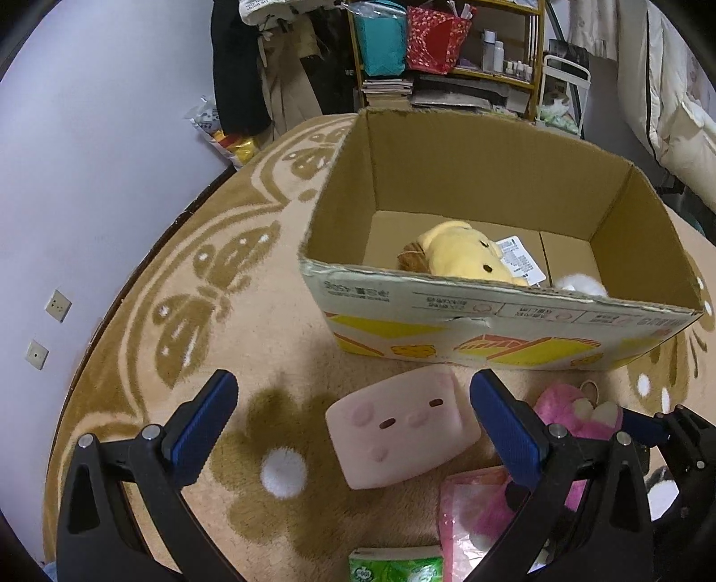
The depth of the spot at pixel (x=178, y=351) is two hundred seventeen millimetres.
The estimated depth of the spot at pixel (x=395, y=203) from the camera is two hundred forty-four millimetres.
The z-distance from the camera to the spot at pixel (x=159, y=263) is two hundred ninety-six millimetres.
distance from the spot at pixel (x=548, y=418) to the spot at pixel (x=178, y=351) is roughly two hundred ninety-eight millimetres
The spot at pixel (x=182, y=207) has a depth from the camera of nine hundred seventy millimetres.
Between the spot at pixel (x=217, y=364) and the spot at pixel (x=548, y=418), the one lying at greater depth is the spot at pixel (x=217, y=364).
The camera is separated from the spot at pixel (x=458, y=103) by eight hundred twenty-two millimetres.
